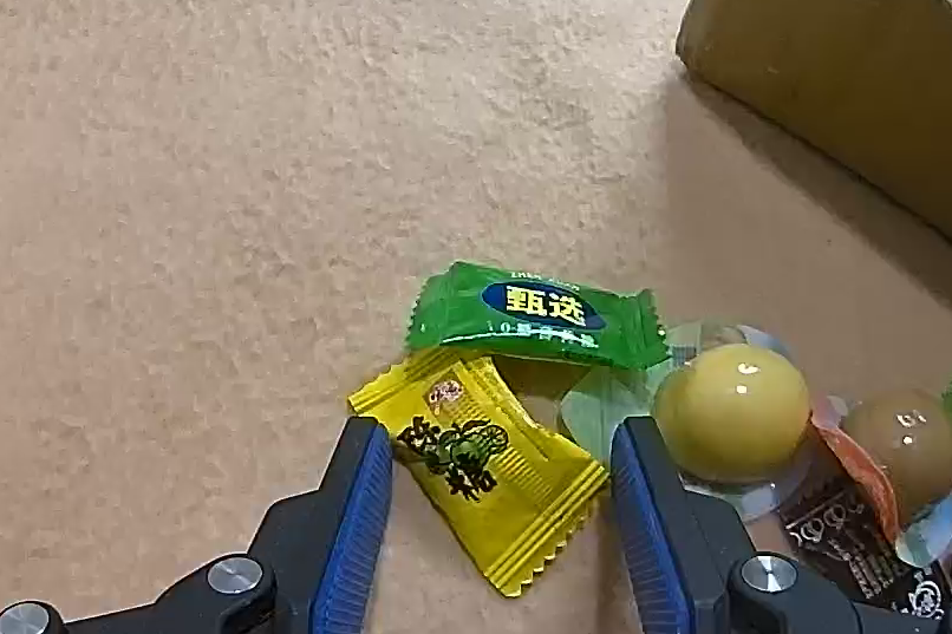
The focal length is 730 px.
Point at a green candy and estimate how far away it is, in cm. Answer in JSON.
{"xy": [471, 304], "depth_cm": 13.2}
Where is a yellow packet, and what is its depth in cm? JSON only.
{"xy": [512, 485], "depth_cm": 11.8}
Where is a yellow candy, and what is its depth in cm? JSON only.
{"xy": [735, 411], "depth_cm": 12.0}
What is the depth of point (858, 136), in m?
0.160
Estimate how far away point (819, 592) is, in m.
0.074
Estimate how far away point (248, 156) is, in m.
0.152
